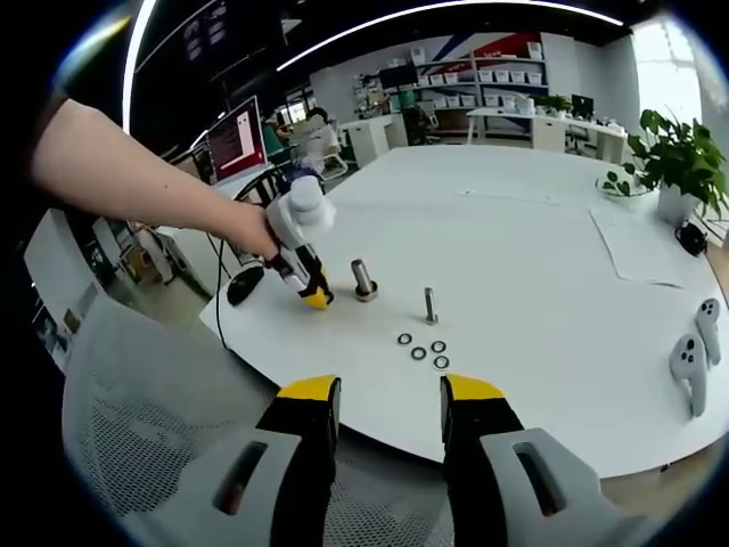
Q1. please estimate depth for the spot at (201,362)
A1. 35.2cm

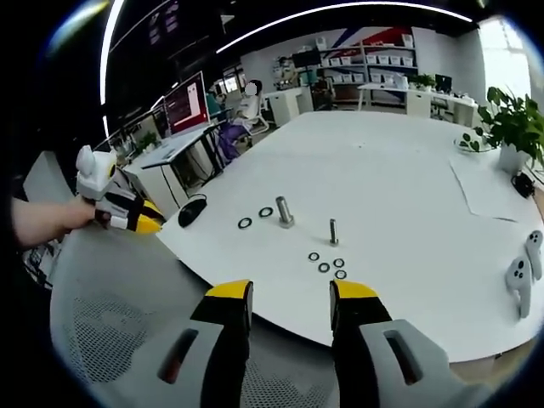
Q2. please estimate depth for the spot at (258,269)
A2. 31.0cm

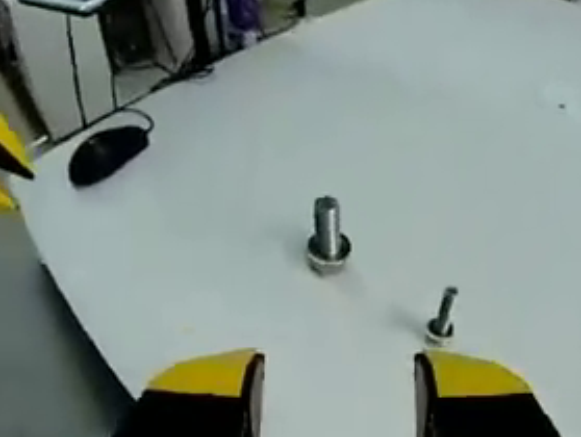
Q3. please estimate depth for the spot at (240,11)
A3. 214.2cm

